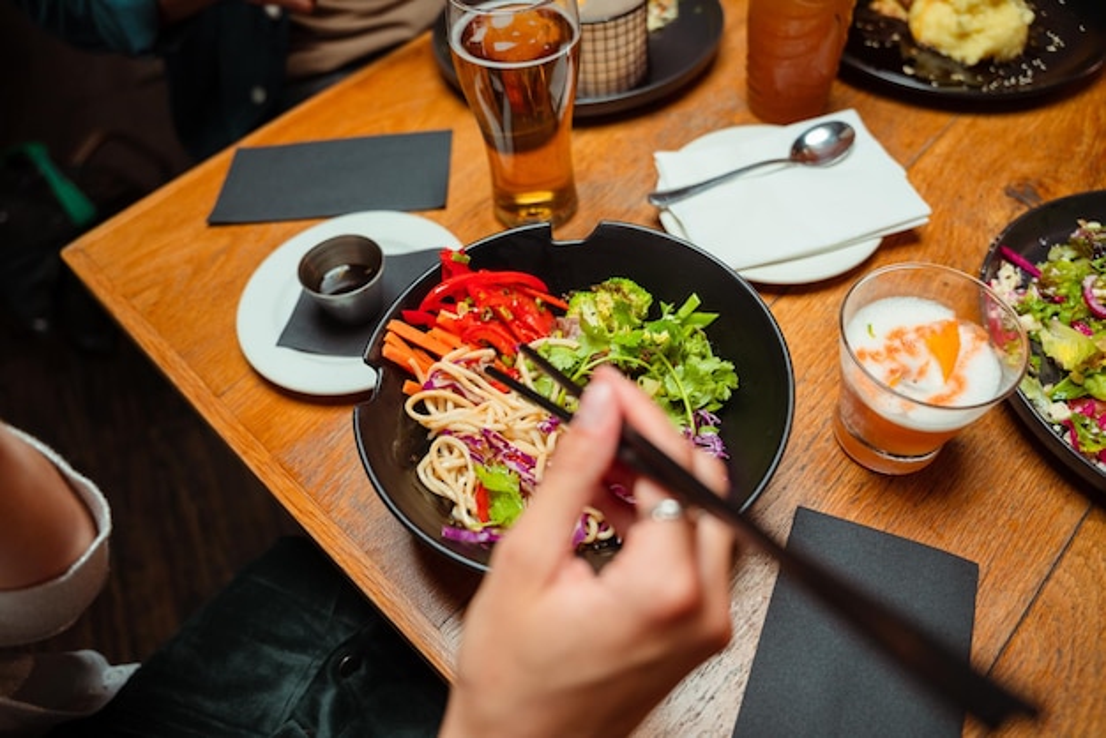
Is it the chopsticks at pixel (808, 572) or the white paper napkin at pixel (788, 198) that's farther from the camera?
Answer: white paper napkin
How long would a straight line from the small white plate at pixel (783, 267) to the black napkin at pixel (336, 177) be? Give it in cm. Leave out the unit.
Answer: 31
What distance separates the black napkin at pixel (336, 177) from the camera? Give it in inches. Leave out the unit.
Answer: 28
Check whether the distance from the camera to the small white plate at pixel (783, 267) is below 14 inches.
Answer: No
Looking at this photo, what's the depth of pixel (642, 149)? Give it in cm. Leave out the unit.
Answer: 71
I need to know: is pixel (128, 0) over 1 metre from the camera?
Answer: No
